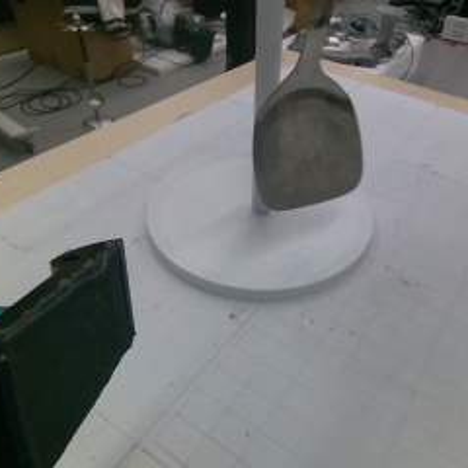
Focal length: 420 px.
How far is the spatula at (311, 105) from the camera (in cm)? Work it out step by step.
Actual size ≈ 6.0 cm
Endpoints: (264, 105), (351, 105)
Apparent size = 351 - 264 = 87 px
Depth = focal length × actual size / apparent size = 420 × 6.0 / 87 = 29.0 cm
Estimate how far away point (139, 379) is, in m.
0.274
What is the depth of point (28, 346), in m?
0.057
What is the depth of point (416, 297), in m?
0.347
